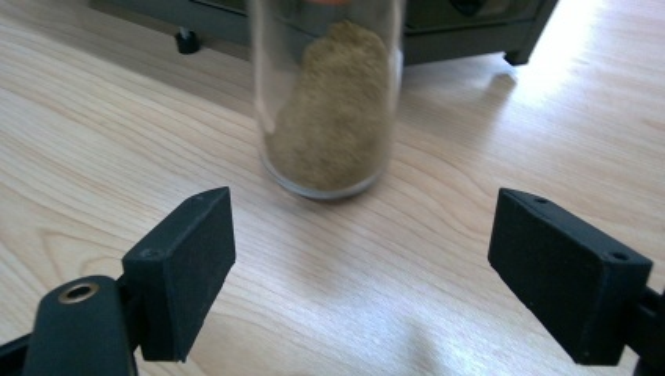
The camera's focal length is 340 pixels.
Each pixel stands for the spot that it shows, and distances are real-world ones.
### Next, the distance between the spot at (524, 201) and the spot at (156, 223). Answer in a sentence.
As the crow flies, the spot at (524, 201) to the spot at (156, 223) is 13.1 cm.

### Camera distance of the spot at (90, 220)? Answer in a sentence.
The distance between the lens and the spot at (90, 220) is 13.8 cm.

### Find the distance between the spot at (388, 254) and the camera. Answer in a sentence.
The spot at (388, 254) is at a depth of 13.1 cm.

